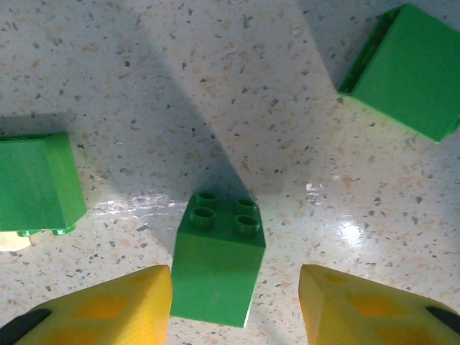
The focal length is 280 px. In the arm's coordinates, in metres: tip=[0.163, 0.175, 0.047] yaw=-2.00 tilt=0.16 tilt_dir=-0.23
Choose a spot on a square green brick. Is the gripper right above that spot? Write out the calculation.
Square green brick: pixel (218, 266)
Going straight down, the gripper lands at: (235, 266)
Error right in the image ~ -0.007 m
Error up in the image ~ 0.000 m
Image right, in the arm's axes = (cos(yaw), sin(yaw)) = (cos(-2.00), sin(-2.00)) = (-0.416, -0.909)
Image up, in the arm's axes = (-sin(yaw), cos(yaw)) = (0.909, -0.416)
Move = error right * image right + error up * image up = -0.007 * (-0.416, -0.909) + 0.000 * (0.909, -0.416) = (0.003, 0.006) m
New position = tip + move = (0.163, 0.175) + (0.003, 0.006) = (0.166, 0.181) m
Length of the move = sqrt(0.003**2 + 0.006**2) = 0.007 m
Lined up (within 0.02 m)? 0.007 < 0.02, so yes
